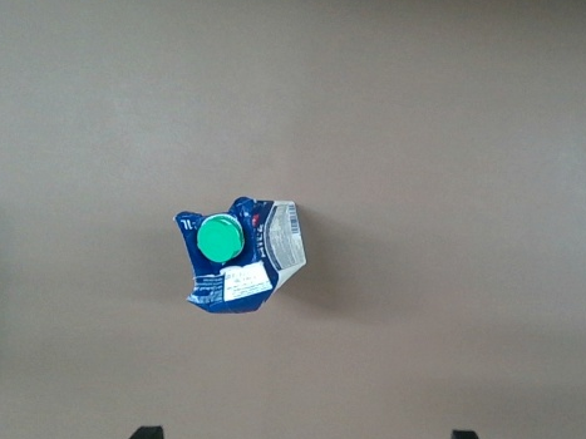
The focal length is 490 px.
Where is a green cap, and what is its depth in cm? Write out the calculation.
Position in the image: (220, 235)
Edge pixels: (204, 254), (238, 220)
Size in pixels = √((238 − 204)² + (254 − 220)²) = 48 px
Real size ≈ 3.4 cm
Depth = focal length × real size / size in pixels = 490 × 3.4 / 48 = 34.7 cm
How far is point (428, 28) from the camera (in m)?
0.509
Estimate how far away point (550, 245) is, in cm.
53.2
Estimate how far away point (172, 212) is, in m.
0.541
